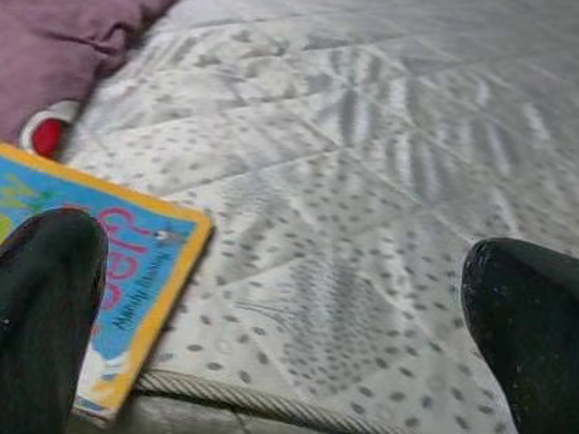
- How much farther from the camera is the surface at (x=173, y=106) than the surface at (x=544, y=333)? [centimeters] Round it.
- 46 centimeters
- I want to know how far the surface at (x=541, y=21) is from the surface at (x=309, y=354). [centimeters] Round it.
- 83 centimeters
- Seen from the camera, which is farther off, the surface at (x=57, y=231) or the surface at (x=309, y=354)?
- the surface at (x=309, y=354)
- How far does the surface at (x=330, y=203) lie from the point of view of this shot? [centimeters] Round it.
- 46 centimeters
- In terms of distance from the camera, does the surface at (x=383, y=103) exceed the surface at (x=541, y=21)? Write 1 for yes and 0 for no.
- 0
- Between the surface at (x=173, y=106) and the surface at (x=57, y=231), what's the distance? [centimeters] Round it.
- 47 centimeters
